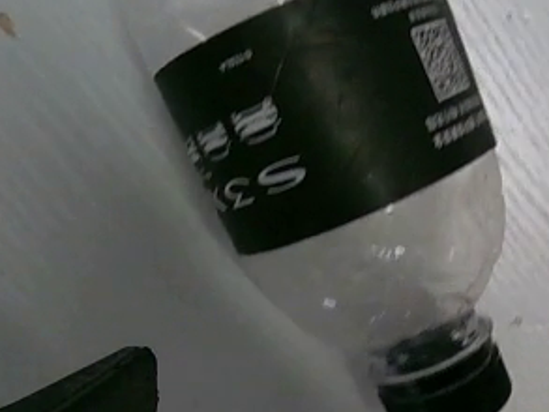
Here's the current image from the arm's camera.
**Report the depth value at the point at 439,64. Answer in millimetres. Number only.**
150

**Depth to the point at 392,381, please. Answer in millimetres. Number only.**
167

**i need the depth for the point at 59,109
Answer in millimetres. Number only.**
198

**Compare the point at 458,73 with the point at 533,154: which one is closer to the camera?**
point at 458,73

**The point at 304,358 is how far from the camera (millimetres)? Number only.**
206

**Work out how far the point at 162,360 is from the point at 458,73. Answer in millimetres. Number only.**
112

